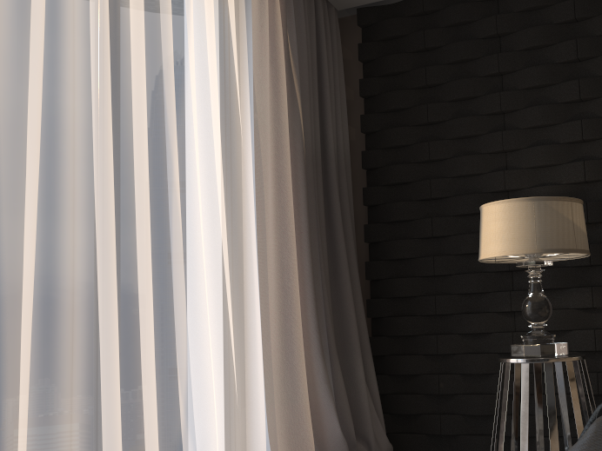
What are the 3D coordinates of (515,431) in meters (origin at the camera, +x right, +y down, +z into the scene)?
(0.91, 0.89, 3.18)

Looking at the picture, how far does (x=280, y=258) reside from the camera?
134 inches

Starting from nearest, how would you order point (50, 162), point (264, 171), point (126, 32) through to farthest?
point (50, 162), point (126, 32), point (264, 171)

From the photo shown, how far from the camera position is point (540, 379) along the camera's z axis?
318 centimetres

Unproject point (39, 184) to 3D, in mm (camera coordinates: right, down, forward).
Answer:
(-701, -110, 2250)

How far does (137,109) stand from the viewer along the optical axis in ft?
8.34

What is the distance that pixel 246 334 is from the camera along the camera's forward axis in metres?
3.18

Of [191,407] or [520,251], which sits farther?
[520,251]

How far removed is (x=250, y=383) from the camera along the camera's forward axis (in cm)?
318

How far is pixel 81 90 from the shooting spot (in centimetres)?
238

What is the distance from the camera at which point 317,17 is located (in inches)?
159

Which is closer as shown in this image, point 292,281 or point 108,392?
point 108,392

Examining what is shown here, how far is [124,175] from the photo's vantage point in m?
2.51

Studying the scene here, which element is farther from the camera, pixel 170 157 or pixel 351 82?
pixel 351 82

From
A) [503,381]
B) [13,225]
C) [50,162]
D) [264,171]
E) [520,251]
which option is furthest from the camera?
[264,171]

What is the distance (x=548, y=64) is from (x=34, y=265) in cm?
255

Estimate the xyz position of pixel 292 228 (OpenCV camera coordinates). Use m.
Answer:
(-0.03, 0.01, 3.42)

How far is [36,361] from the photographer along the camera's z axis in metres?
2.19

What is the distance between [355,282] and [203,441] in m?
1.40

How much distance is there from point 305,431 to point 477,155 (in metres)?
1.57

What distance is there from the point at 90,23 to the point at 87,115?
0.90 ft

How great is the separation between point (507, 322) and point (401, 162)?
1.02 m

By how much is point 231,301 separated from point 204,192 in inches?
18.3
